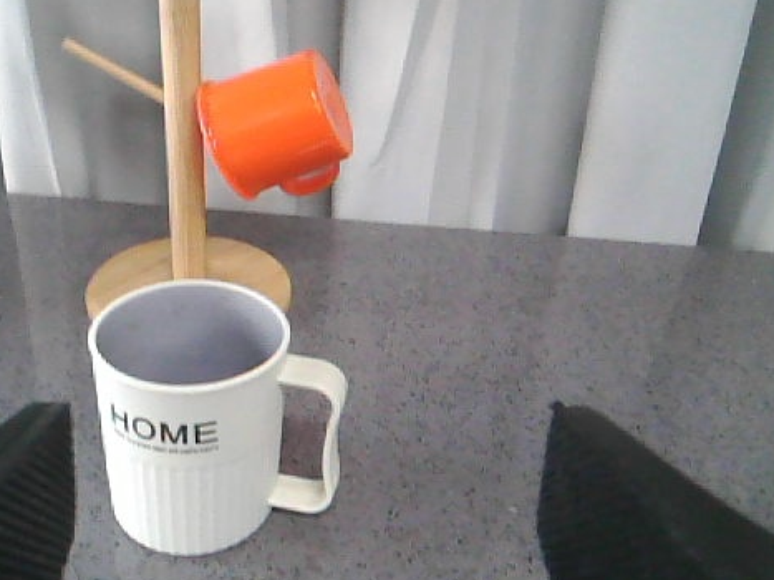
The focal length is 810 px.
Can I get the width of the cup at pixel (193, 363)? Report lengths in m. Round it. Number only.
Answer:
0.10
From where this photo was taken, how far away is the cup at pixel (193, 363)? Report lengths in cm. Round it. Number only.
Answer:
40
